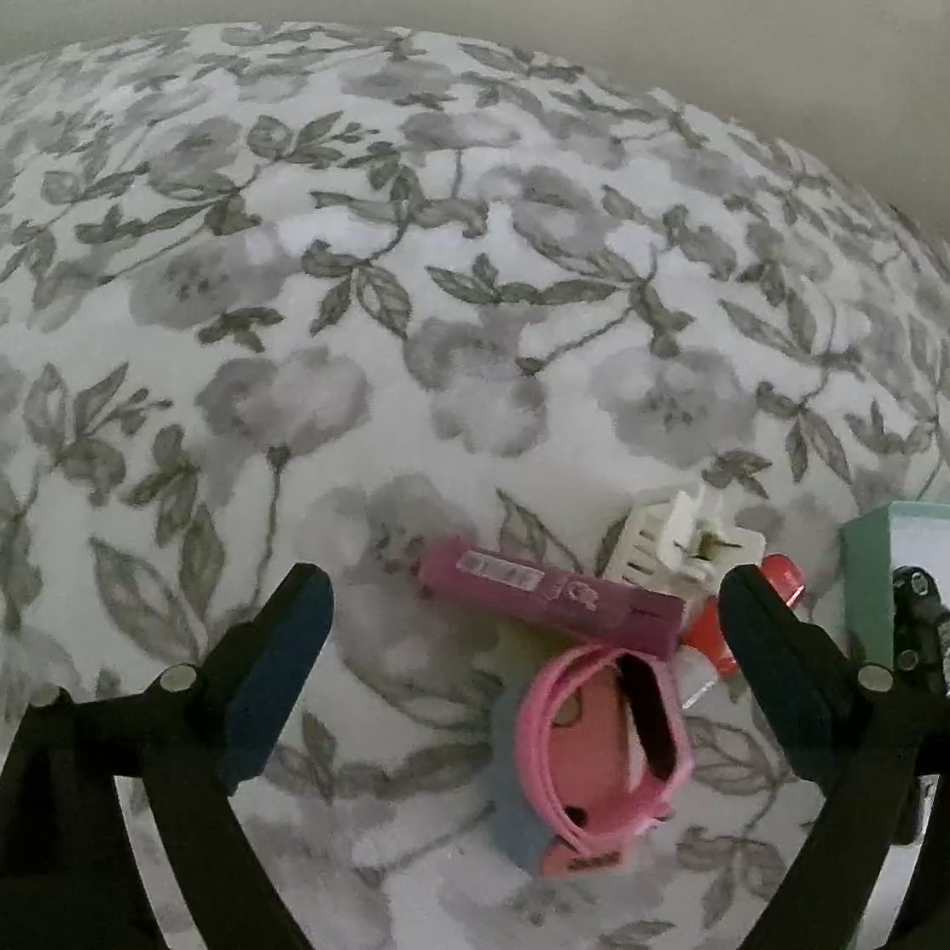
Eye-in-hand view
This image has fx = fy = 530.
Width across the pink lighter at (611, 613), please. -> 1.7 centimeters
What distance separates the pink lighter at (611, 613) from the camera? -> 13.7 centimeters
